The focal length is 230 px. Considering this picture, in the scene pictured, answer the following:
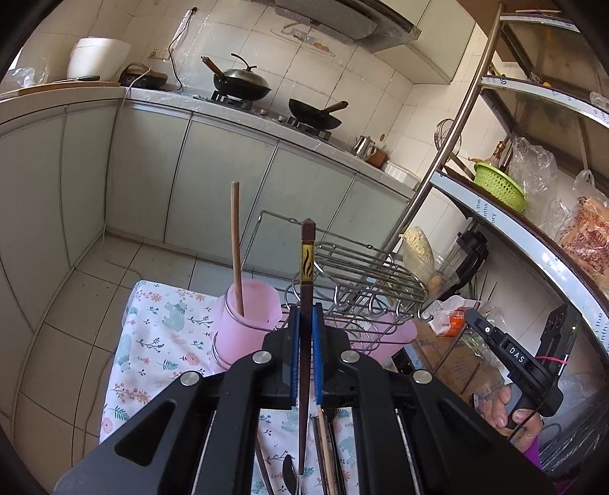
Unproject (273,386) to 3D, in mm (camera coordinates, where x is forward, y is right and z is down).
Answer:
(70, -11, 46)

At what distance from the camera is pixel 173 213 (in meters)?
0.997

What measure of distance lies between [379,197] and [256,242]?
2.264ft

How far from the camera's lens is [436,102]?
43.44 inches

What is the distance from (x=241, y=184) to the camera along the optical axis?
100.1 cm

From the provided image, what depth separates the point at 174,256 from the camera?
112.1 centimetres

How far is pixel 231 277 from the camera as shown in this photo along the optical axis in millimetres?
1215

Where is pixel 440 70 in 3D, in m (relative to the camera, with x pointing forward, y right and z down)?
(0.927, 0.825, -1.104)

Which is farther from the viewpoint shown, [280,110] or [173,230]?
[280,110]

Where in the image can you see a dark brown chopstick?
[306, 267]

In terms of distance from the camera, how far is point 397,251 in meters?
0.726

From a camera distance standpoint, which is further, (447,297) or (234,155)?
(234,155)

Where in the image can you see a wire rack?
(365, 274)

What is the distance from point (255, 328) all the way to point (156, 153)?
38.88 inches

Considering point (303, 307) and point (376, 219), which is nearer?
point (303, 307)

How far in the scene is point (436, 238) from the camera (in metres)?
1.011

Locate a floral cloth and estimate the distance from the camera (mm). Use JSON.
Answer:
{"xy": [152, 335], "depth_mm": 291}

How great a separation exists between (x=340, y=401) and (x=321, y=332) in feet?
0.111

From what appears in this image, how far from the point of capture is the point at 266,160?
963 mm

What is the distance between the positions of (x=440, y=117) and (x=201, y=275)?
1.634 m
